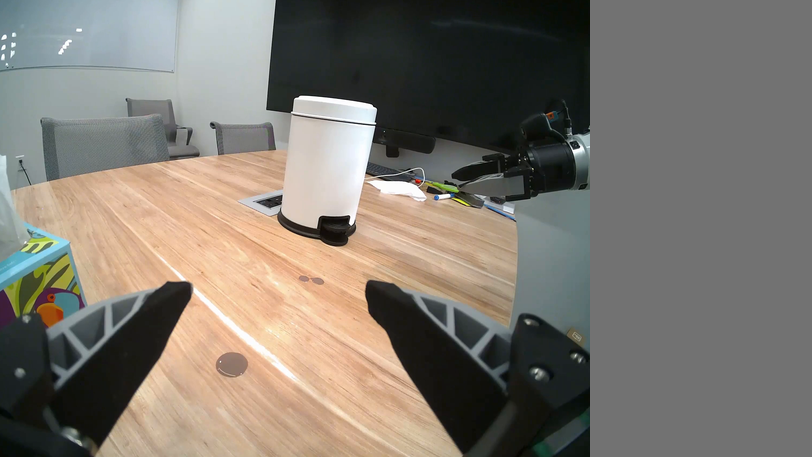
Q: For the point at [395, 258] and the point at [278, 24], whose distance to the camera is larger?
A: The point at [278, 24] sits farther back.
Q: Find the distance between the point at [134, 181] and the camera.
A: Maybe 0.71m.
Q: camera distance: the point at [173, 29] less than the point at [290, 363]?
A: No
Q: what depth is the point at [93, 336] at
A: The point at [93, 336] sits about 0.07m away.
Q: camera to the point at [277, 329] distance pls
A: Depth: 0.31m.
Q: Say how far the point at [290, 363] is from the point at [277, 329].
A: 0.05m
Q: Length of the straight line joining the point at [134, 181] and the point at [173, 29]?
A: ~2.39m
